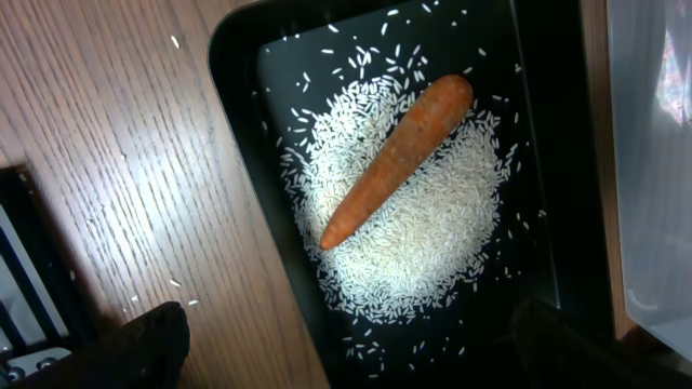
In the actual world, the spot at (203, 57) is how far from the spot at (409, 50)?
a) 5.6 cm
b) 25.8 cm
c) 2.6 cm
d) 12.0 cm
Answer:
d
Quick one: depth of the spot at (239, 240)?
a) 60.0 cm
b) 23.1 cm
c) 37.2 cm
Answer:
b
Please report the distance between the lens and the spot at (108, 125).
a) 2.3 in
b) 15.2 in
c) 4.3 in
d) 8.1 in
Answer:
d
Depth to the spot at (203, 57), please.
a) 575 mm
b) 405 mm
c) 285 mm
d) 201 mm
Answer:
d
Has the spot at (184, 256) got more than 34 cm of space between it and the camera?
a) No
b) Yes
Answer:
a
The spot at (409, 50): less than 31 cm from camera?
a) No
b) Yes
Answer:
b
